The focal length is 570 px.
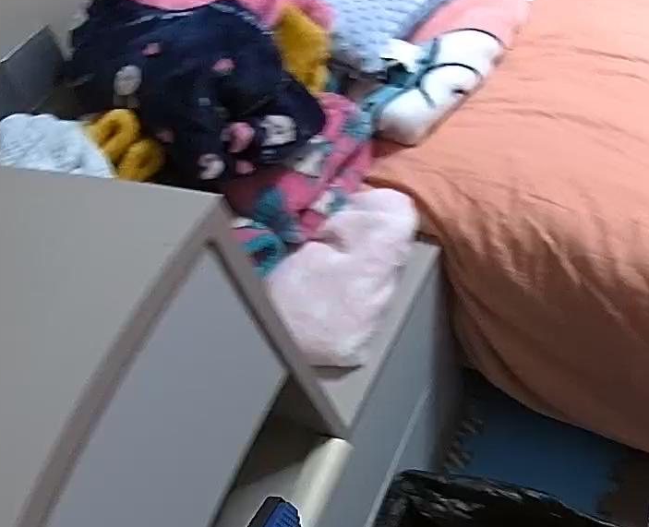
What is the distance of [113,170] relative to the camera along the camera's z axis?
1.737 feet

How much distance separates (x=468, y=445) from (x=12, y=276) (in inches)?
31.95

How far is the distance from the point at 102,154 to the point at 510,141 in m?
0.497

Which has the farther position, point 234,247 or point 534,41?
point 534,41

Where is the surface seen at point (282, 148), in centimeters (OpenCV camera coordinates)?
(-4.9, -12.2, 59.8)

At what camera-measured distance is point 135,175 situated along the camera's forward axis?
57.2cm

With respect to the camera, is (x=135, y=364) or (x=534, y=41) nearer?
(x=135, y=364)

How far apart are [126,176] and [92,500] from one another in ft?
1.209

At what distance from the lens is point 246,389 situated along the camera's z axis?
404 millimetres

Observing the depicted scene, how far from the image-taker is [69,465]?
260mm

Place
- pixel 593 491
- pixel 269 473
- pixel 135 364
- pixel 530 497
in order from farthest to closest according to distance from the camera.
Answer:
pixel 593 491
pixel 530 497
pixel 269 473
pixel 135 364

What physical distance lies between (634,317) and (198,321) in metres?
0.505

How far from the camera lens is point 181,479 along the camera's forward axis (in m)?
0.347

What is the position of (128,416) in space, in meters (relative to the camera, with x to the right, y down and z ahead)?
(-0.113, 0.079, 0.298)

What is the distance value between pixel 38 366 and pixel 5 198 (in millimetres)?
212

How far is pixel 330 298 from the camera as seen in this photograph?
0.611 metres

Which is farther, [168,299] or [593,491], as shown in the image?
[593,491]

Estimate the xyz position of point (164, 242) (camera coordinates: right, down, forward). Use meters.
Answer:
(-0.092, -0.014, 0.317)

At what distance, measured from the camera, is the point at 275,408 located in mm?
545

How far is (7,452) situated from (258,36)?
44.8 centimetres

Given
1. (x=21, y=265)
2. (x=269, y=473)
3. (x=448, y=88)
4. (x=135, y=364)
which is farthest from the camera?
(x=448, y=88)

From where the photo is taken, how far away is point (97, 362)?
0.905ft

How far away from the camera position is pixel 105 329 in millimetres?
288
